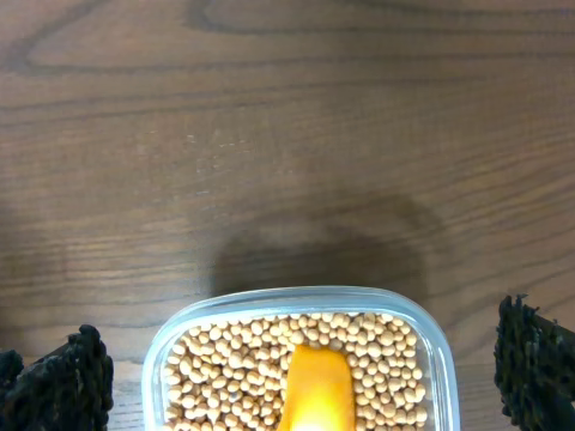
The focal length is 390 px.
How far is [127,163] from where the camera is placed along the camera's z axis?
0.273 m

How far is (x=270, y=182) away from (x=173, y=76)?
0.100 meters

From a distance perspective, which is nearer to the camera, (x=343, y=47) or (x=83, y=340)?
(x=83, y=340)

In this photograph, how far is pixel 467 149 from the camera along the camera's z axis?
0.258m

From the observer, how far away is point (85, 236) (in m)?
0.276

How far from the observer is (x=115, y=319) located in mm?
277

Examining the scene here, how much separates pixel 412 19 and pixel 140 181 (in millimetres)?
215

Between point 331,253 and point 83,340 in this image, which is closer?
point 83,340

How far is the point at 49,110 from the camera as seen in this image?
27.5cm

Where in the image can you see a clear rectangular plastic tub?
(304, 297)

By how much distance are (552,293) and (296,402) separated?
19.1 cm

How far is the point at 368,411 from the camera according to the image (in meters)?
0.211

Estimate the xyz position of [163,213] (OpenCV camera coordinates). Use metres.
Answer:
(-0.087, -0.001, 0.273)

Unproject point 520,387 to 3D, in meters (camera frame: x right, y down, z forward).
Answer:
(0.046, 0.034, 0.076)

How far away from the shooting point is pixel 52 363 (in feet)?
0.257

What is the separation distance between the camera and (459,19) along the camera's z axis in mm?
254

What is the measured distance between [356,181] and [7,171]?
0.249m
